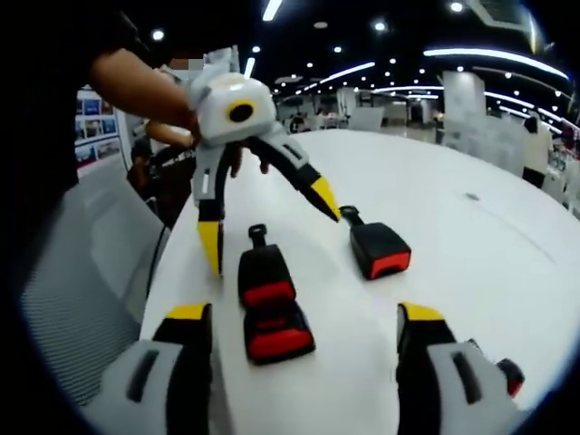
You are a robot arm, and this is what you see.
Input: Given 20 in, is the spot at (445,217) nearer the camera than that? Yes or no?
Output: Yes
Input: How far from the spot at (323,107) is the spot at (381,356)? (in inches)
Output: Roughly 258.4 in
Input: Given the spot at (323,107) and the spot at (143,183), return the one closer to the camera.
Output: The spot at (143,183)
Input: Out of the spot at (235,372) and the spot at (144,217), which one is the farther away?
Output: The spot at (144,217)
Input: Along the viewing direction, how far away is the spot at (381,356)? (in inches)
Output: Roughly 4.2 in
